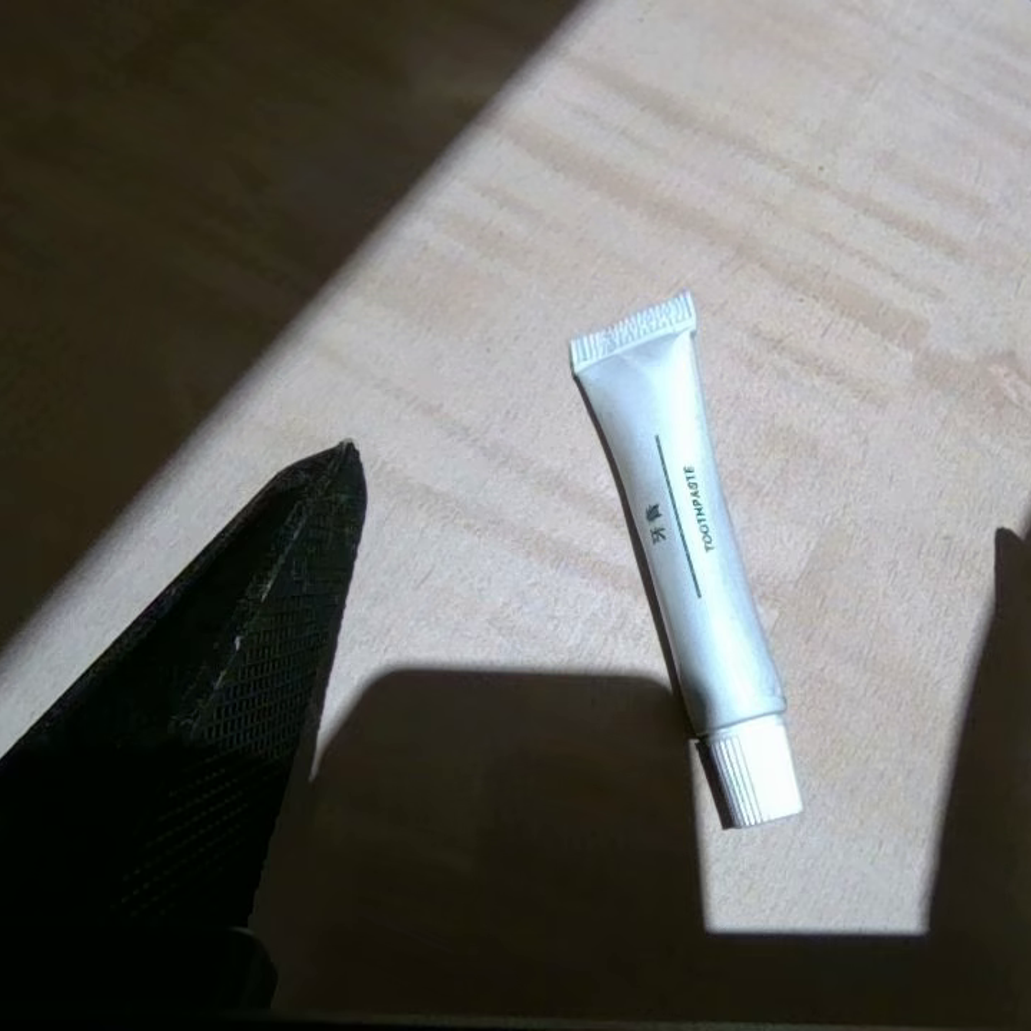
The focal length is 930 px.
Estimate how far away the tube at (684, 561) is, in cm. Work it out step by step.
Actual size ≈ 7.5 cm
Endpoints: (628, 319), (745, 825)
Size in the image = √((745 − 628)² + (825 − 319)²) = 519 px
Distance = focal length × actual size / size in the image = 930 × 7.5 / 519 = 13.4 cm
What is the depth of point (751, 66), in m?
0.169
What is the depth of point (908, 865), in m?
0.129
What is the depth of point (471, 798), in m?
0.121
